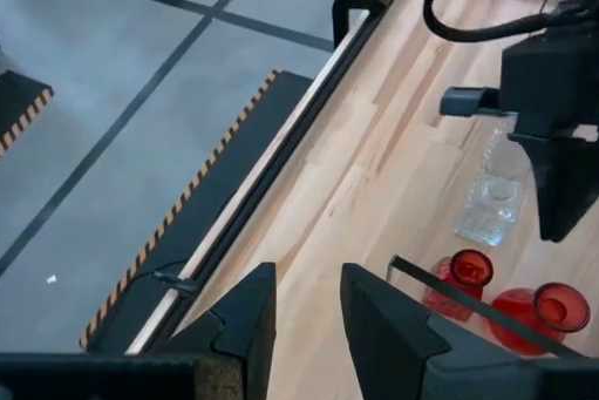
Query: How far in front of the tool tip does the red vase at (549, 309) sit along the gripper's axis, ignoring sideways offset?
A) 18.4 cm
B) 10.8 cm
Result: A
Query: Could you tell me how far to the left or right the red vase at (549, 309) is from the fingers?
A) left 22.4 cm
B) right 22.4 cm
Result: B
